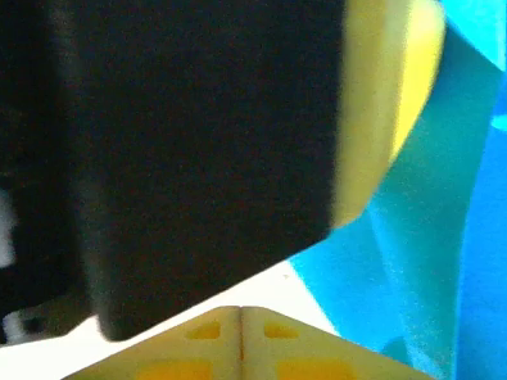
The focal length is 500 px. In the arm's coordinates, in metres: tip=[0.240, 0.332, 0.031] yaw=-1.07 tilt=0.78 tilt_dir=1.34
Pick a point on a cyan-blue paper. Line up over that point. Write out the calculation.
Cyan-blue paper: pixel (440, 279)
Going straight down, the gripper lands at: (303, 304)
Error right in the picture ≈ 0.030 m
Error up in the picture ≈ 0.010 m
Picture right, in the arm's axes = (cos(yaw), sin(yaw)) = (cos(-1.07), sin(-1.07)) = (0.480, -0.877)
Picture up, in the arm's axes = (-sin(yaw), cos(yaw)) = (0.877, 0.480)
Move = error right × picture right + error up × picture up = 0.030 × (0.480, -0.877) + 0.010 × (0.877, 0.480) = (0.023, -0.022) m
Goal = tip + move = (0.240, 0.332) + (0.023, -0.022) = (0.263, 0.310) m
Distance to move = √(0.023² + (-0.022)²) = 0.032 m
Lined up before the move (within 0.02 m)? 0.032 ≥ 0.02, so no
